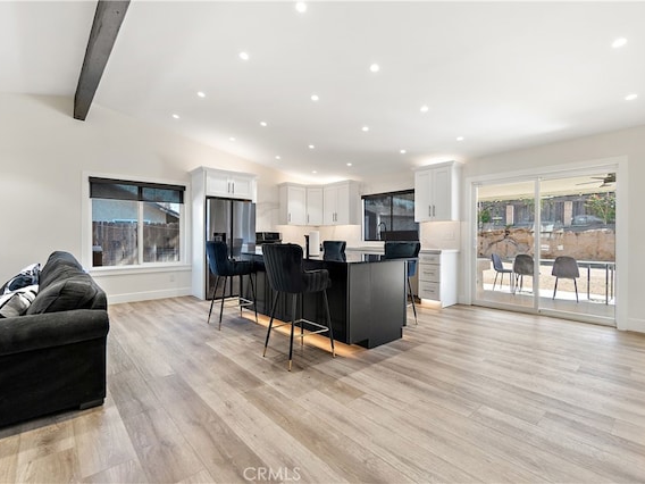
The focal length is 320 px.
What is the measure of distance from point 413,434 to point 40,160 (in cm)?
593

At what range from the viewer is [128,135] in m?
5.46

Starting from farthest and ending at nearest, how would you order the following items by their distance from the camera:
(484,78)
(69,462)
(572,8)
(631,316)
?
(631,316), (484,78), (572,8), (69,462)

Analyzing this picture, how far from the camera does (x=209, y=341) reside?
346 cm

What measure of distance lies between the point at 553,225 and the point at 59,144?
24.1 ft

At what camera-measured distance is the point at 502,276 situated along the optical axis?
5.07 meters

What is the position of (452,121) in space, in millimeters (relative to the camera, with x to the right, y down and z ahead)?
(1642, -1522, 4032)

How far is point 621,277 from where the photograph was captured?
3.91 m

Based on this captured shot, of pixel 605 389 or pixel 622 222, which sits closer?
pixel 605 389

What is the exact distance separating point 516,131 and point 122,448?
500cm

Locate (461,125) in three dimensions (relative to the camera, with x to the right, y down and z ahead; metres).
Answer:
(1.80, -1.50, 4.12)

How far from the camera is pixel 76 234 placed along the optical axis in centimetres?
506

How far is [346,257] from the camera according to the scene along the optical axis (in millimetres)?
3650

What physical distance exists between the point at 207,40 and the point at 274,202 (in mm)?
4121

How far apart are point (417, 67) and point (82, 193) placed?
16.9 feet

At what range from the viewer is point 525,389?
2.34 metres

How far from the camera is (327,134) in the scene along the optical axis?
16.3 ft

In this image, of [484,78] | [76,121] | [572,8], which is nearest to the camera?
[572,8]

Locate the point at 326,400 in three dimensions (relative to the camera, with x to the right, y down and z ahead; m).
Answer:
(0.03, 1.08, 2.21)

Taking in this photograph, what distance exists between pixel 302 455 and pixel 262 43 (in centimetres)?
336

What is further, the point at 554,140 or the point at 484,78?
the point at 554,140

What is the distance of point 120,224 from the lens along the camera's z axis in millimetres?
5590

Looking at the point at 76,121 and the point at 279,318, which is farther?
the point at 76,121
